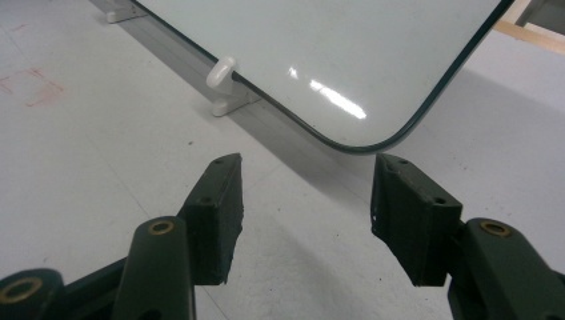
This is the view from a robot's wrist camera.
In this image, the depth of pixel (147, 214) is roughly 0.15 m.
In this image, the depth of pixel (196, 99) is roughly 0.21 m.
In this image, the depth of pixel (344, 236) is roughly 0.15 m.
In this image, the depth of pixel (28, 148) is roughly 0.17 m.
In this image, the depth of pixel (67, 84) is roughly 0.21 m.
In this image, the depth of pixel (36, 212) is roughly 0.15 m.
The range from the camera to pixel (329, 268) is 0.14 m.
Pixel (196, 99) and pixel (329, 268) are 0.15 m apart.
